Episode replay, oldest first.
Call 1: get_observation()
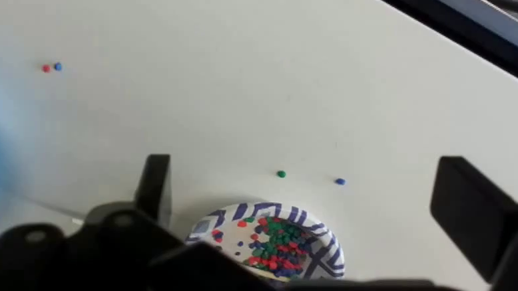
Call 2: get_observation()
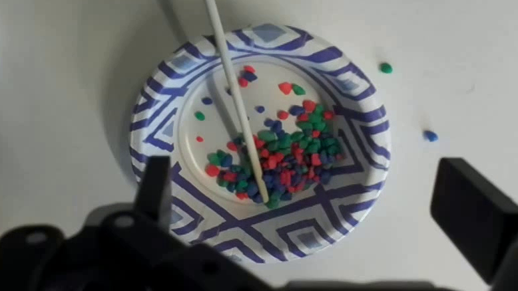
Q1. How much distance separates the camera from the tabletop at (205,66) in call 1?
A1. About 14.8 in

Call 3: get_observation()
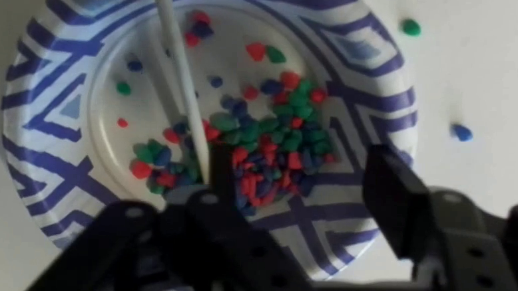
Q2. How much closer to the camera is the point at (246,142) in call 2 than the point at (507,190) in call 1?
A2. 6.2 in

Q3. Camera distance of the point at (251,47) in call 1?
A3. About 14.7 in

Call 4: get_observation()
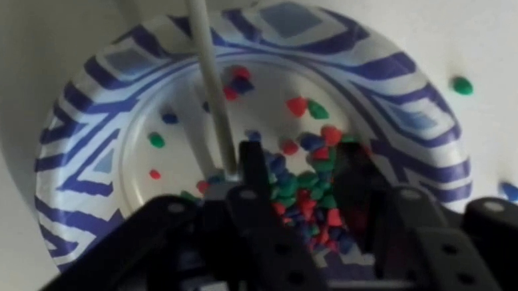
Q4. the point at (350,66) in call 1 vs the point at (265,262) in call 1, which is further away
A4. The point at (265,262) in call 1

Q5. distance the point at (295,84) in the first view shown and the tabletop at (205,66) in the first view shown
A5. About 2.8 in

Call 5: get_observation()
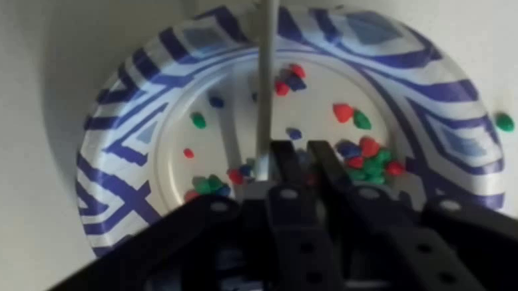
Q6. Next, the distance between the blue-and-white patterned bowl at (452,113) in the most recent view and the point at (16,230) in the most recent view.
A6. About 7.7 in

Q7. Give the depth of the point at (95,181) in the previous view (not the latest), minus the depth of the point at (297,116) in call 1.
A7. -8.7 in

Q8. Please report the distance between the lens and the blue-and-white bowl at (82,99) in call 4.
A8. About 5.8 in

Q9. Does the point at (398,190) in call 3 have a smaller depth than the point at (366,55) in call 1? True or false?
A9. True

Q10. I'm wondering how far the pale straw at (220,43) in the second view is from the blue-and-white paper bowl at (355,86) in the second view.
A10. About 3.0 in

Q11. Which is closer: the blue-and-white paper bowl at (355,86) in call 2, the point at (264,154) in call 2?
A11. The blue-and-white paper bowl at (355,86) in call 2

